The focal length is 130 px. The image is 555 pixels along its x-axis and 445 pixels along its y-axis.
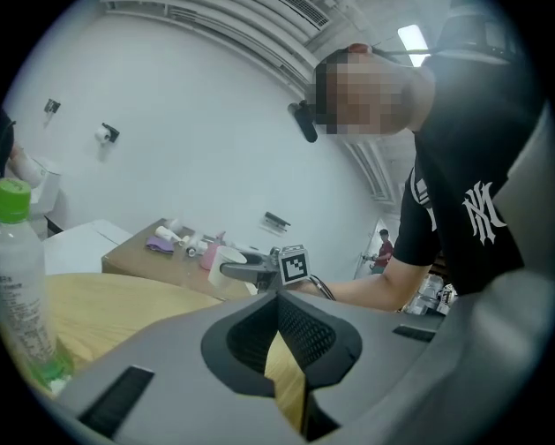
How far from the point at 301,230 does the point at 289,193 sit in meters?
0.46

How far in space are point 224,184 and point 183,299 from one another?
3.268 ft

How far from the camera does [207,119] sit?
0.89m

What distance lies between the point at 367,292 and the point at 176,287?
462 millimetres

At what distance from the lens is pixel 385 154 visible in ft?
5.53

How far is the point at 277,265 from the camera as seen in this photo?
0.909ft

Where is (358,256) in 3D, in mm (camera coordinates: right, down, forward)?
(1775, 741, 2608)

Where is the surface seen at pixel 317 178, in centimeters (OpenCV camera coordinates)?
(49.5, -54.8, 158.9)

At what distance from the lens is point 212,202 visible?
104.8cm

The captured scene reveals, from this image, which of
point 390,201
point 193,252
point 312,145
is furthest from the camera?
point 390,201

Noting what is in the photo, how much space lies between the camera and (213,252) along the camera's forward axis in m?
0.59

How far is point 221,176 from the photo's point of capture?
1045mm

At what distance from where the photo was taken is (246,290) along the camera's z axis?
55.5 centimetres

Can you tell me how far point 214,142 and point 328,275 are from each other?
238.7cm

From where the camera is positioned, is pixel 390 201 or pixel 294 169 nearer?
pixel 294 169

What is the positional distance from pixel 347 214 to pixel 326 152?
3.505 ft

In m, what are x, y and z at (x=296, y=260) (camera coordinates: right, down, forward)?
(0.040, 0.077, 0.266)

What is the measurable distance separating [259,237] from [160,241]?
35.55 inches

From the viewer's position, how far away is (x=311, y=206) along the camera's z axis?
1607 millimetres

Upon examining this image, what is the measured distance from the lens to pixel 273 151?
1.24 meters

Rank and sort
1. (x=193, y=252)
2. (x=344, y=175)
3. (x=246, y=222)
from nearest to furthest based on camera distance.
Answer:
1. (x=193, y=252)
2. (x=246, y=222)
3. (x=344, y=175)

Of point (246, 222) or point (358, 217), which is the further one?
point (358, 217)

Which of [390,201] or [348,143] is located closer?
[348,143]
